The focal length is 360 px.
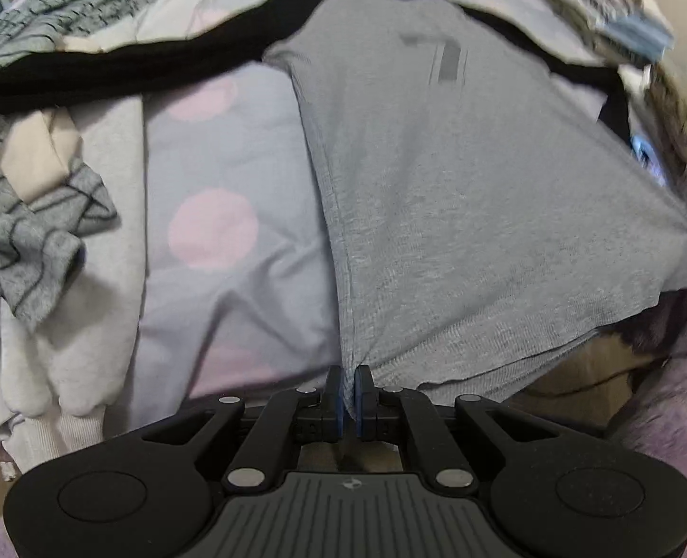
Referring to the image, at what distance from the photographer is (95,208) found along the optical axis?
0.695 feet

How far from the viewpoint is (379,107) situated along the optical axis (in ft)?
1.02

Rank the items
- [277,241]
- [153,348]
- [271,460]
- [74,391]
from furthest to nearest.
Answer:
1. [277,241]
2. [153,348]
3. [74,391]
4. [271,460]

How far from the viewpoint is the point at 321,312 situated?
261 millimetres

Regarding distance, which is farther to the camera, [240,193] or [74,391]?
[240,193]

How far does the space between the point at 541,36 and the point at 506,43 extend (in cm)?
14.8

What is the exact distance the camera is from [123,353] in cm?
21.8

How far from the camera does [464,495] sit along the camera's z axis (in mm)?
55

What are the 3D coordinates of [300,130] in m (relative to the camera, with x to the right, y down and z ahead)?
(-0.038, -0.133, 0.300)

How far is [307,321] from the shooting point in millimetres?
258

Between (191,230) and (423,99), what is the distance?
25.4 cm

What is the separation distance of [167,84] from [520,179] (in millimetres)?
344

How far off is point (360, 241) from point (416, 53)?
0.914ft

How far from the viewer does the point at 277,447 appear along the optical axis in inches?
2.71

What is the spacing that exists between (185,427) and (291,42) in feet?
1.29

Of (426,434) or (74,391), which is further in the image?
(74,391)

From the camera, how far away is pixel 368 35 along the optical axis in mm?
354

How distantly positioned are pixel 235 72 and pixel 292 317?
255 millimetres

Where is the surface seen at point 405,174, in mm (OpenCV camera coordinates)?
(50, -85, 280)

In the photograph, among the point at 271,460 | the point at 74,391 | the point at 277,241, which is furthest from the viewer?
the point at 277,241

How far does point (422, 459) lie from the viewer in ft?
0.21

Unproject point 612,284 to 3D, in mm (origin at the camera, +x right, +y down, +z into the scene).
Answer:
(226, 2, 240)
